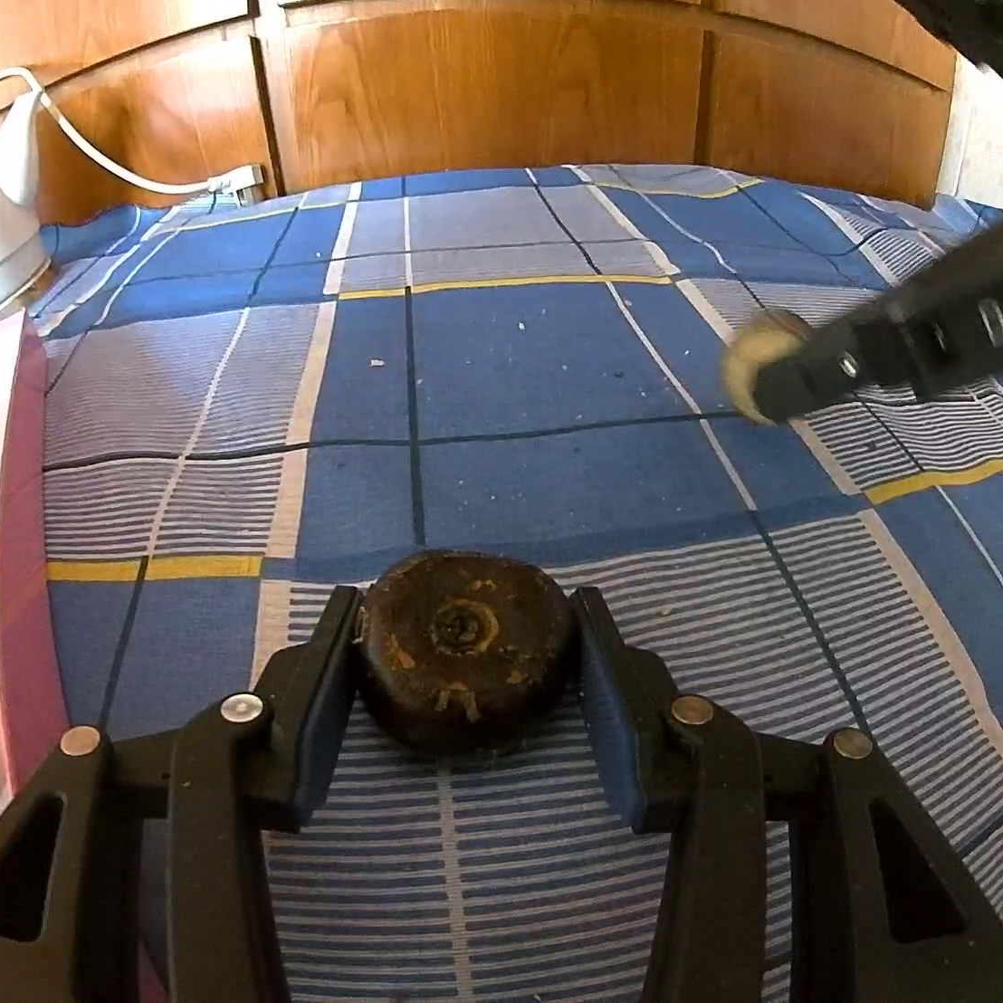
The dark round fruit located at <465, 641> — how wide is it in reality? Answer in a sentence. Side to side, the width of the dark round fruit located at <465, 641> is about 1.5 inches.
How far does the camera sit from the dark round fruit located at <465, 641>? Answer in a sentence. The dark round fruit located at <465, 641> appears at a camera distance of 3.8 inches.
